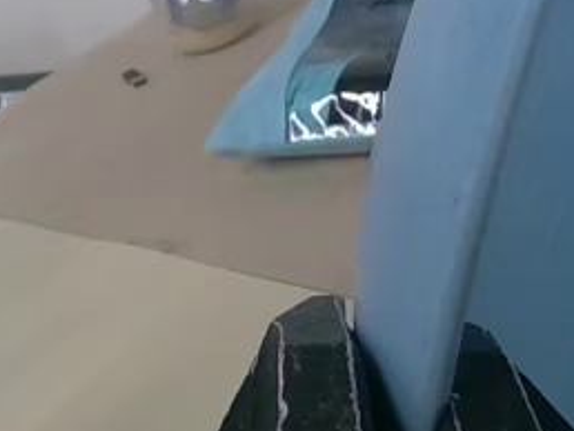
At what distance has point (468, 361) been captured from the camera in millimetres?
75

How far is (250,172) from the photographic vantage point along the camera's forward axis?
1.941ft

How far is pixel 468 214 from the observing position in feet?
0.219

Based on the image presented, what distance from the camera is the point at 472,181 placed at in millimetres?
66

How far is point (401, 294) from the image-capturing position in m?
0.072

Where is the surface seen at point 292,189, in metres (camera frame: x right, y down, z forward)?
(0.004, -0.016, 0.554)

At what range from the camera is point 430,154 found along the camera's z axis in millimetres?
71

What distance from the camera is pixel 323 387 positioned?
71mm

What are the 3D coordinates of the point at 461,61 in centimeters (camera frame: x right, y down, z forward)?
(1.4, -1.2, 7.0)

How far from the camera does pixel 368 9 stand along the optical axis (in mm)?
611

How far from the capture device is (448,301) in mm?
68
